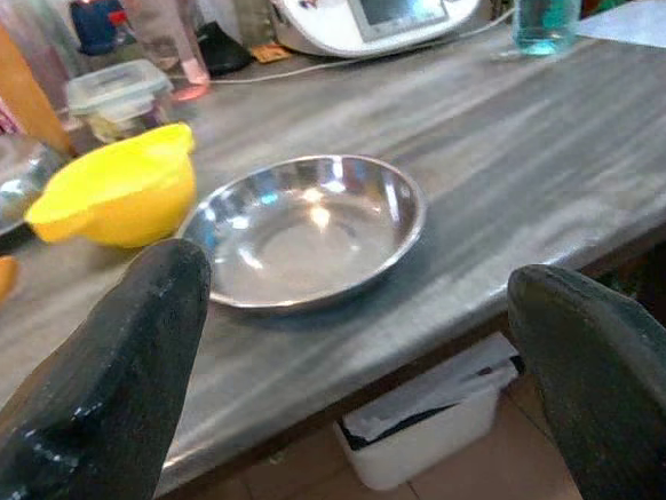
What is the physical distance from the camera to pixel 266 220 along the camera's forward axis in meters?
0.33

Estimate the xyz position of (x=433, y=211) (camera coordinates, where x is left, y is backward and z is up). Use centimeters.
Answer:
(-6.9, -32.3, 2.7)

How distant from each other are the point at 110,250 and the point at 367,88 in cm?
34.1

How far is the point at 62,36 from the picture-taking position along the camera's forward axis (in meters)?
0.65

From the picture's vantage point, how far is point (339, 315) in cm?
26.4

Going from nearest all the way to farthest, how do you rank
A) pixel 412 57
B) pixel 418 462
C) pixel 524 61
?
pixel 524 61
pixel 412 57
pixel 418 462

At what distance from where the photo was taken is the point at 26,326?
30.3 centimetres

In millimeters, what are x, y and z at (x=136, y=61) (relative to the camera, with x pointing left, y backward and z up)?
(252, -592, 243)

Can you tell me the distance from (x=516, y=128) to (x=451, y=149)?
0.06 m

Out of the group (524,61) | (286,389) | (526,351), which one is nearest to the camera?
(526,351)

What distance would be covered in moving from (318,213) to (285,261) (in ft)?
0.15

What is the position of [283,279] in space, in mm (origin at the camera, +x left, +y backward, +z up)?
(31, -294, -19)

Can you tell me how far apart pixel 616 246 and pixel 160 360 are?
11.37 inches

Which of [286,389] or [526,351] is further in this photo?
[286,389]

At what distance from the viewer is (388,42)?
58.7 cm

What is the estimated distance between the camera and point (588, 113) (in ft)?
1.31

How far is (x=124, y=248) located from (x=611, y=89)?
45.0 centimetres

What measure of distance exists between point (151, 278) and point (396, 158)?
1.100 ft

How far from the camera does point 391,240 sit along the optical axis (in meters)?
0.29

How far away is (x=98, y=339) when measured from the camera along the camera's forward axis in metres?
0.06

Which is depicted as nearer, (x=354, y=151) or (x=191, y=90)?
(x=354, y=151)

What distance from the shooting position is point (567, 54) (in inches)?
20.59
